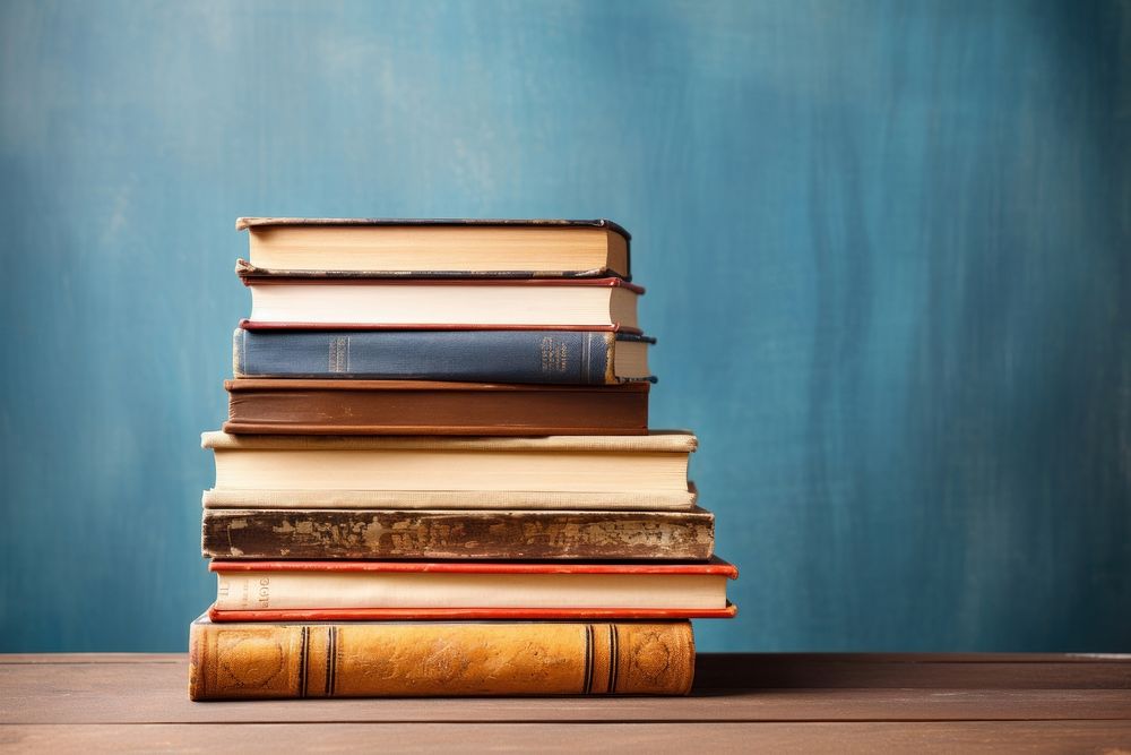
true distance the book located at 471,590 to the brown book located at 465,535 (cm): 2.4
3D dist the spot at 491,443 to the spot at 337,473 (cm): 7.0
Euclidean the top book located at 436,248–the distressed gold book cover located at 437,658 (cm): 18.3
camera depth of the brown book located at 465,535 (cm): 74.2
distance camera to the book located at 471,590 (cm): 74.2
